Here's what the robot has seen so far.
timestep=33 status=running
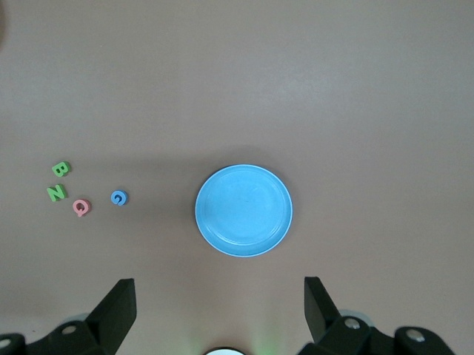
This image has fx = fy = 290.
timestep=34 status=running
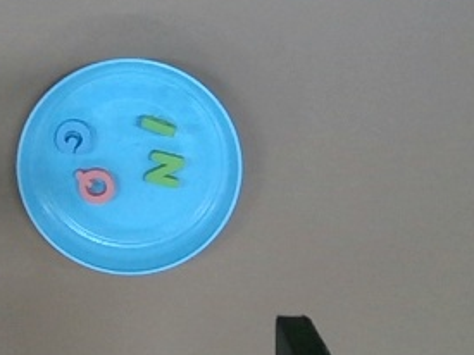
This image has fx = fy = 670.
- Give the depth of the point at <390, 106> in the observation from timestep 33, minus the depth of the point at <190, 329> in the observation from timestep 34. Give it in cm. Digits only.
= -10.7
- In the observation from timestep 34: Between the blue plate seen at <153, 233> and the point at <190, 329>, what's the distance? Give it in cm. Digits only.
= 10.6
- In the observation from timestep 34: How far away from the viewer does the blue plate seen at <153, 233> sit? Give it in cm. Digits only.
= 62.6
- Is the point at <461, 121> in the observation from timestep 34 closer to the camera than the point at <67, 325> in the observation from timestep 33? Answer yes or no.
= no
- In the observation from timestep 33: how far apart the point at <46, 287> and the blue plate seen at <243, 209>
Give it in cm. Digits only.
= 49.4
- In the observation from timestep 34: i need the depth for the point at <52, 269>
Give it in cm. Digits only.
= 62.8
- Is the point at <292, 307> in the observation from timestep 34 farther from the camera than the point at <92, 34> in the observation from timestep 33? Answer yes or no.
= yes
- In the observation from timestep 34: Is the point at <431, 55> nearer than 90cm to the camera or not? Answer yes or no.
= yes
